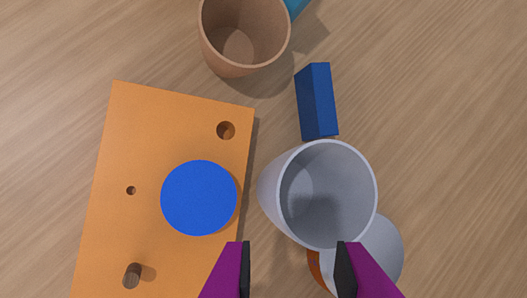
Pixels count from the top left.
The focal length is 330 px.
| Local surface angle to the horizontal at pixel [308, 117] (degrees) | 90 |
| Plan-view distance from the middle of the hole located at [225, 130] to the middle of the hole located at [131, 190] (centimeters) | 8.3 |
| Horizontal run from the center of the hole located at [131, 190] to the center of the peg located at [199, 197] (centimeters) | 4.7 |
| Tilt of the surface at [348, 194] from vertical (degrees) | 5 |
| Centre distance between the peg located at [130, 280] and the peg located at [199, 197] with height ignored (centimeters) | 6.8 |
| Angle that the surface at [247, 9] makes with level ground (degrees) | 80 |
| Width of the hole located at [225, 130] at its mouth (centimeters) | 1.6 |
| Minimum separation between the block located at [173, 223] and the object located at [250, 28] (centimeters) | 2.2 |
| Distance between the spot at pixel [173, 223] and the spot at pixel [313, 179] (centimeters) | 13.2 |
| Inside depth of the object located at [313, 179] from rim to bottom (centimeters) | 8.0 |
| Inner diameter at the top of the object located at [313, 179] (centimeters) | 7.0 |
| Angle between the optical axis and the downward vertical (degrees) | 17 |
